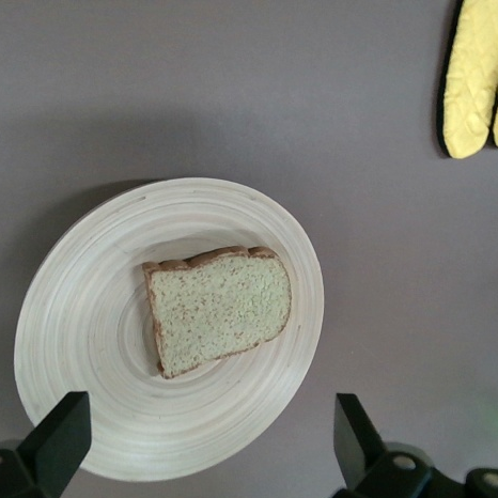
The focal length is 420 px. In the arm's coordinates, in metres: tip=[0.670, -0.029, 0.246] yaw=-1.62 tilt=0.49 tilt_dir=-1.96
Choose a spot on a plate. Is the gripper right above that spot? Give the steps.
Plate: at (86, 321)
Going straight down, the gripper lands at: (111, 279)
Offset right in the image ≈ -0.024 m
Offset up in the image ≈ -0.034 m
Image right, in the arm's axes = (cos(yaw), sin(yaw)) = (cos(-1.62), sin(-1.62)) = (-0.049, -0.999)
Image up, in the arm's axes = (-sin(yaw), cos(yaw)) = (0.999, -0.049)
Move = offset right * image right + offset up * image up = -0.024 * (-0.049, -0.999) + (-0.034) * (0.999, -0.049) = (-0.033, 0.026) m
Goal = tip + move = (0.670, -0.029) + (-0.033, 0.026) = (0.637, -0.003) m
Length of the move = sqrt((-0.033)^2 + 0.026^2) = 0.042 m
Lined up (within 0.02 m)? 0.042 >= 0.02, so no
